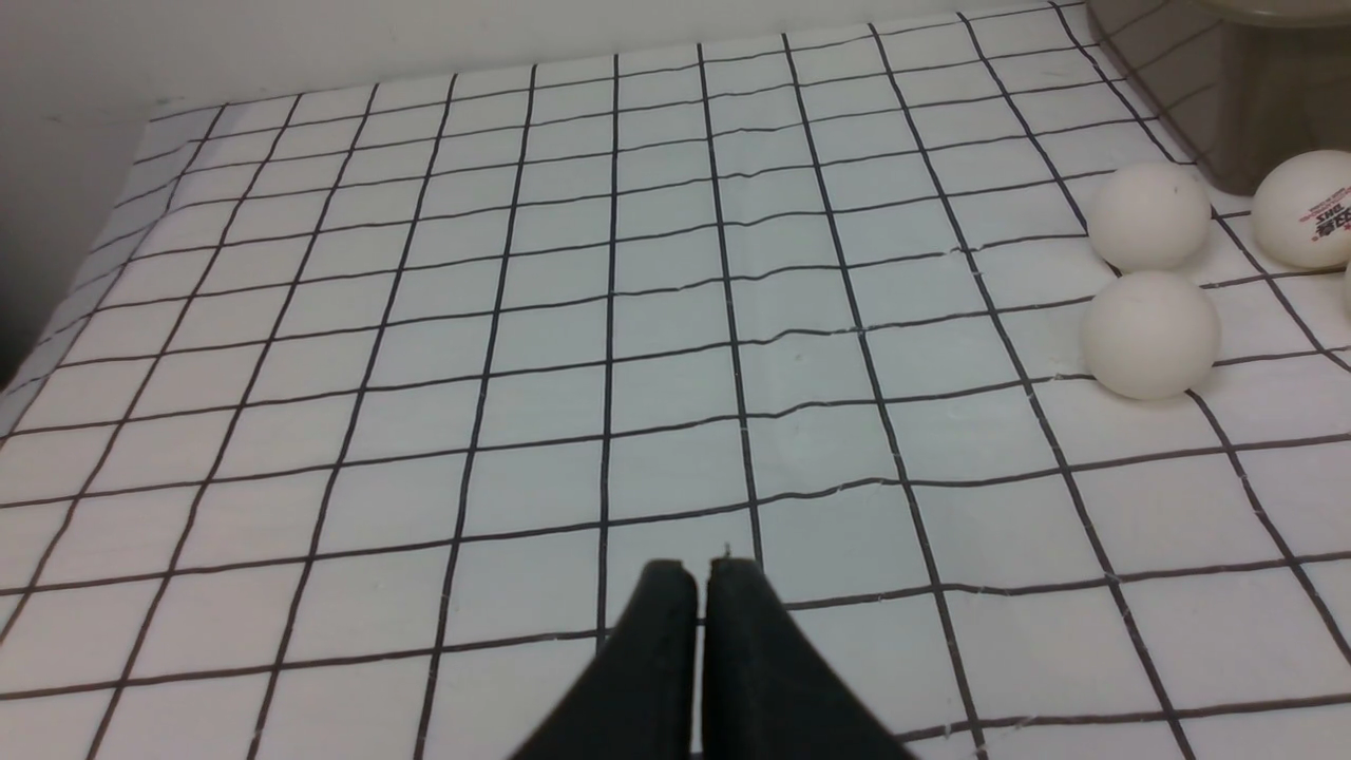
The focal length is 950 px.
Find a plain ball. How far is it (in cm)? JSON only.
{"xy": [1152, 320], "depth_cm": 27.4}
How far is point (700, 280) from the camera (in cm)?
36.2
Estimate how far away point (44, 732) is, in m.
0.25
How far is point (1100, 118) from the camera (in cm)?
40.6
